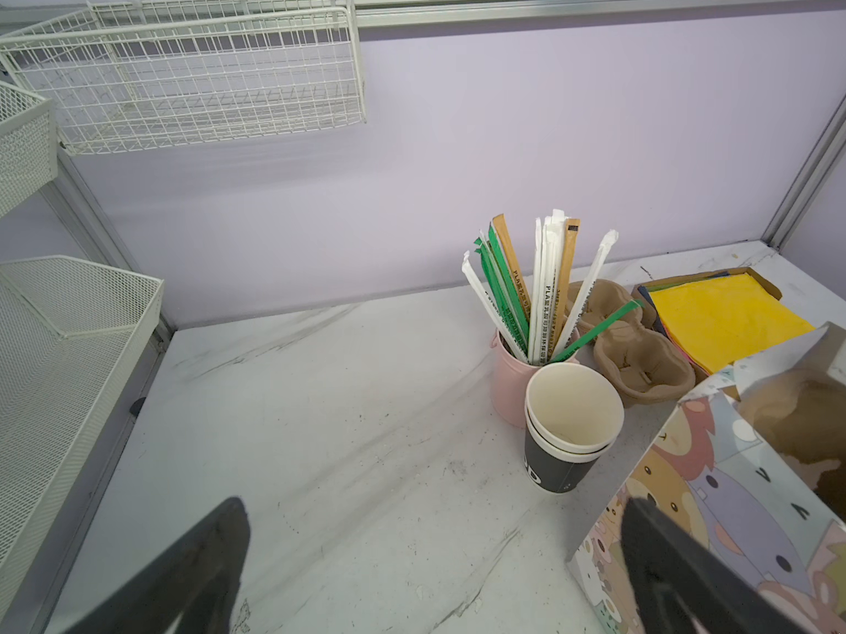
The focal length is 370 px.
- from the fingertips, is the open cartoon-print paper bag at (722,498) under 40 centimetres away
1) Yes
2) No
- 1) Yes
